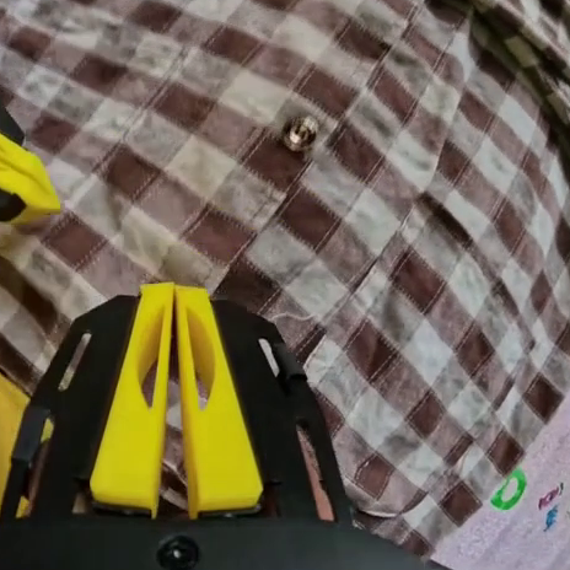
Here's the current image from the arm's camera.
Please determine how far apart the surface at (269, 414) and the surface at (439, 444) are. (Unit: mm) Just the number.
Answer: 240
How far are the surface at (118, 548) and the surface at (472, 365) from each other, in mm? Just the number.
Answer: 269
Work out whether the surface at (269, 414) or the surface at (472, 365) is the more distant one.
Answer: surface at (472, 365)
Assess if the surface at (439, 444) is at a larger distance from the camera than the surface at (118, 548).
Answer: yes
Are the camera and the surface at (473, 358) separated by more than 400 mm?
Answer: no
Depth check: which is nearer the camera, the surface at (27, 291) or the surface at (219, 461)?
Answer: surface at (219, 461)
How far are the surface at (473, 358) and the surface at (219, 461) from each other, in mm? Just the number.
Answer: 243
